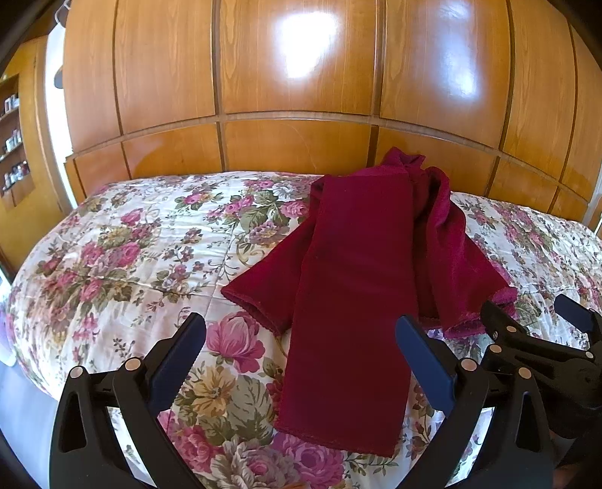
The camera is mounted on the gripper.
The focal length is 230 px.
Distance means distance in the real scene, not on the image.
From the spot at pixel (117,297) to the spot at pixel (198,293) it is 12.1 cm.
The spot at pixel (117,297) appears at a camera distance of 22.8 cm.
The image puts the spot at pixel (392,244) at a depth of 27.8 cm.
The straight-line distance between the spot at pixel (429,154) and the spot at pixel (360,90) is 24.0 cm.
